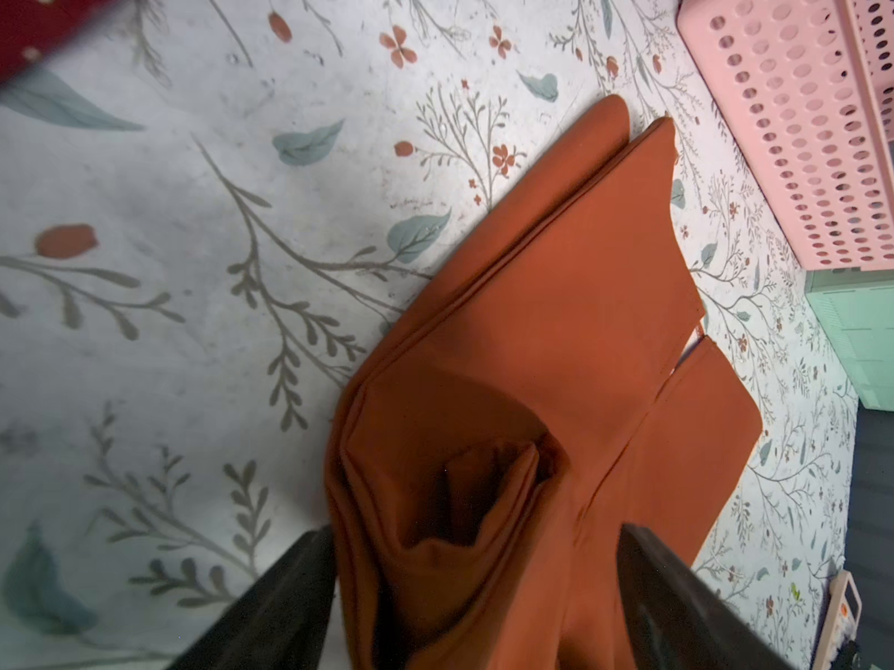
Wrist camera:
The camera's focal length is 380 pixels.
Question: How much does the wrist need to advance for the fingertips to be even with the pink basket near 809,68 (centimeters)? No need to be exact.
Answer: 24

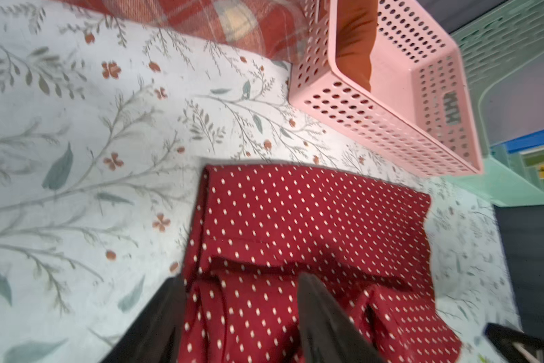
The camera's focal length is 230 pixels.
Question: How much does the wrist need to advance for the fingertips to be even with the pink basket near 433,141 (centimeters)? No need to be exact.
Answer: 22

